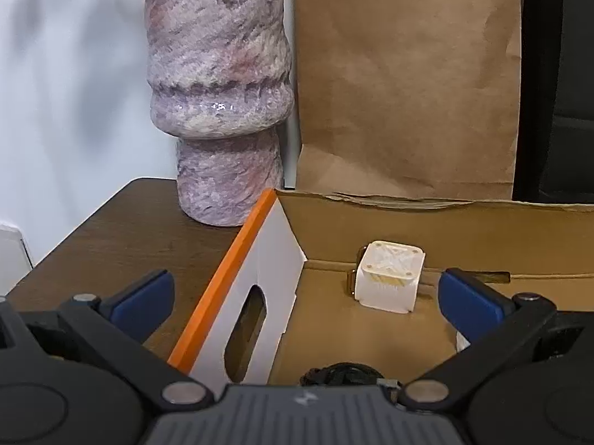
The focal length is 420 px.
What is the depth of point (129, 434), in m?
0.047
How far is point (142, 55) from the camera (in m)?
0.452
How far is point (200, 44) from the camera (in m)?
0.301
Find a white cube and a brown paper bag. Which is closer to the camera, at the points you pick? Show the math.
White cube: pixel (388, 274), depth ≈ 26.4 cm
Brown paper bag: pixel (407, 25), depth ≈ 32.6 cm
Comparison: 26.4 < 32.6
Closer: white cube
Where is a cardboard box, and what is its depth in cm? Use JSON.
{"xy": [276, 314], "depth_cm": 25.4}
